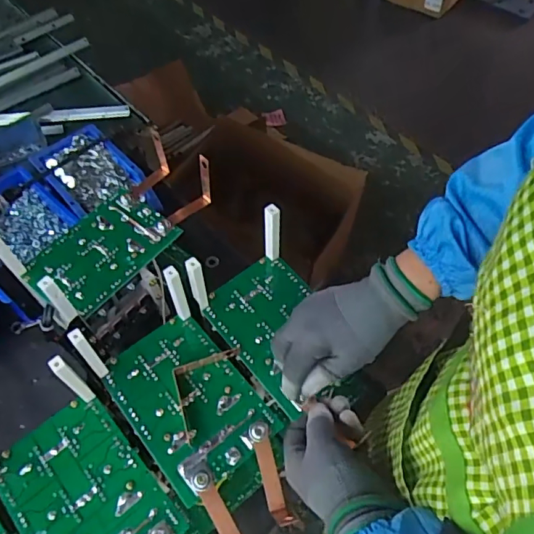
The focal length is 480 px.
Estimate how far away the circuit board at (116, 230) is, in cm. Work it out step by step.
Edge pixels: (43, 296), (207, 160)
Physical size ≈ 24.8 cm
Apparent size = √((207 − 43)² + (296 − 160)²) = 213 px
Depth = focal length × physical size ÷ apparent size = 480 × 24.8 ÷ 213 = 55.9 cm
